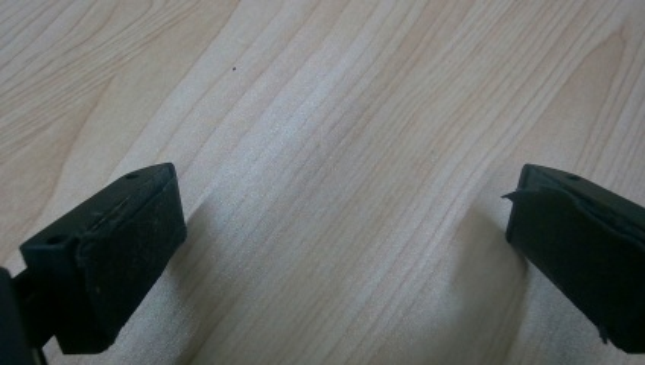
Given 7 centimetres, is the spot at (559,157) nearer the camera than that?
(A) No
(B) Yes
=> A
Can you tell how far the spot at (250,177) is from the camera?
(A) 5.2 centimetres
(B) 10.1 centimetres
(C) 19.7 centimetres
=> B
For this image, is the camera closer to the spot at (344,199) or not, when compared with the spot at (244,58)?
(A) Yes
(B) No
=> A
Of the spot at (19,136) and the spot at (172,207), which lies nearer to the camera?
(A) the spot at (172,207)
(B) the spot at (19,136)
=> A
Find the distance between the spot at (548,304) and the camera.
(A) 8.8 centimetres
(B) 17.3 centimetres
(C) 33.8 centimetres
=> A
